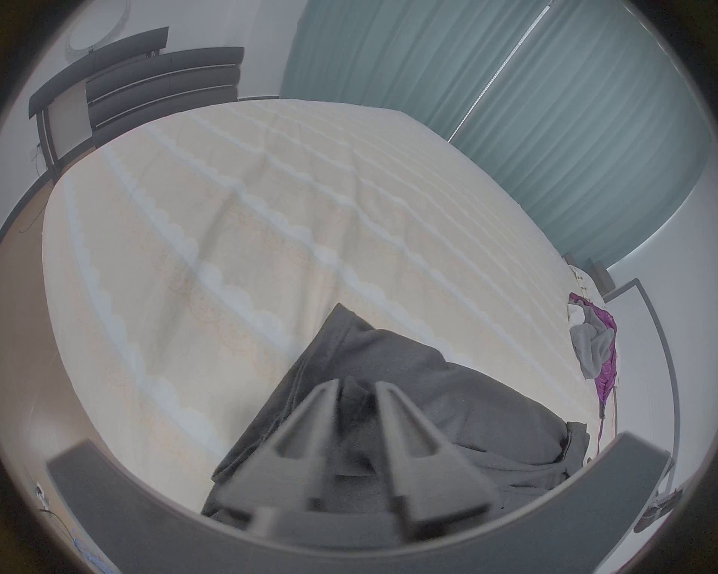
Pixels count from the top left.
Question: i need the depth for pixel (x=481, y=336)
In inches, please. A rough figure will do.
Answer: It's roughly 8 in from the lens.

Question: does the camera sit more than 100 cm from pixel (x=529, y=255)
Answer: No.

